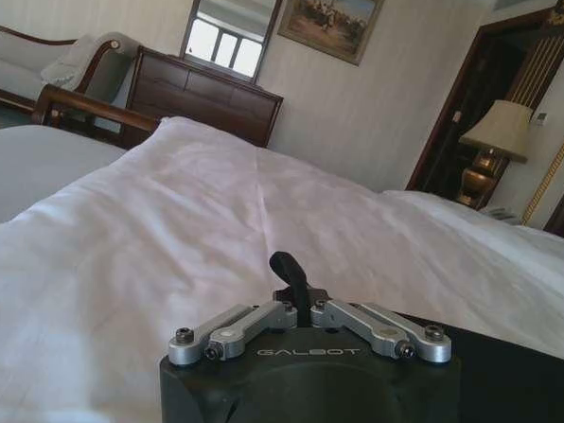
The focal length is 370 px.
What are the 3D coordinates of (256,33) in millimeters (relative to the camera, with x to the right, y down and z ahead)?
(-215, -1529, 3193)

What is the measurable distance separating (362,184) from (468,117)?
114.1 centimetres

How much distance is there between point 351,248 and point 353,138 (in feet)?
10.131

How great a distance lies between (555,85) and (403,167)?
149.3cm

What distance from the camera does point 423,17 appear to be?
10.997 feet

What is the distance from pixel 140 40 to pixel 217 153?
266.1 cm

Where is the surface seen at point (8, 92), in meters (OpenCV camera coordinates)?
(-1.835, -0.799, 2.459)

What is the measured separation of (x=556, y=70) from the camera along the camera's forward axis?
244.6 cm

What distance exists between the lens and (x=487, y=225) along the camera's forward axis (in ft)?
4.208

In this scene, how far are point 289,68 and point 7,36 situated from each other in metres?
2.280

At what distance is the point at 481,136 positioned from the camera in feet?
7.776

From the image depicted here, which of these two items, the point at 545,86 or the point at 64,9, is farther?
the point at 64,9

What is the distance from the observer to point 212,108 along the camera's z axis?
291.8 centimetres

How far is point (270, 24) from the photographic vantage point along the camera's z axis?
3.180 m

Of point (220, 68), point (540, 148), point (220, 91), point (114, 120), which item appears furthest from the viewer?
point (220, 68)

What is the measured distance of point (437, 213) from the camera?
1492 mm

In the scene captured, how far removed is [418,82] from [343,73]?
2.433 ft

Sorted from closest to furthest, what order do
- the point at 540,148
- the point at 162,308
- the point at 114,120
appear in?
the point at 162,308 < the point at 114,120 < the point at 540,148

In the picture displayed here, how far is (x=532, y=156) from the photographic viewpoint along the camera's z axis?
242.1cm

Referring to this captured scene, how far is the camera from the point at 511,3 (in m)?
3.087

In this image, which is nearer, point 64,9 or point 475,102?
point 64,9

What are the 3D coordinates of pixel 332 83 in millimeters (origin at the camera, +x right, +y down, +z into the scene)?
(465, -1173, 3432)

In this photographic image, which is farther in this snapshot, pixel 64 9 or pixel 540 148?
pixel 64 9
